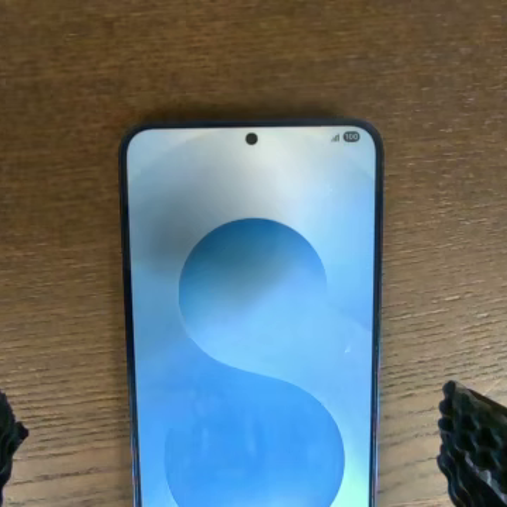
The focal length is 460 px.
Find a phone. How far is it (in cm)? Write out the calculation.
Location: (251, 196)
Edges: (126, 313), (378, 313)
Size in pixels = 378 - 126 = 252 px
Physical size: about 7.6 cm
Depth = focal length * physical size / size in pixels = 460 * 7.6 / 252 = 13.9 cm
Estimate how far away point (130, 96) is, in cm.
13.8
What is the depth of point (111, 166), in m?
0.140
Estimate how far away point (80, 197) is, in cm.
14.1
